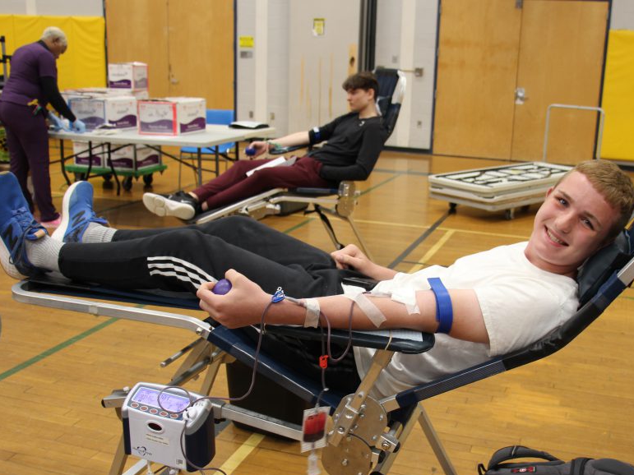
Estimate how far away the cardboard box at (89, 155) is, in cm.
655.9
